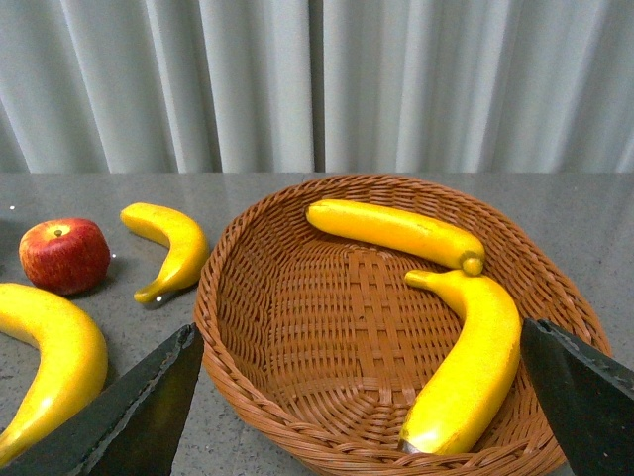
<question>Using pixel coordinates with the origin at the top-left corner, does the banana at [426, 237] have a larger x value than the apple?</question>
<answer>yes</answer>
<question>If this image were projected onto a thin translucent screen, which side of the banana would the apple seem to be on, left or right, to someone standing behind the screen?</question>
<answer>right</answer>
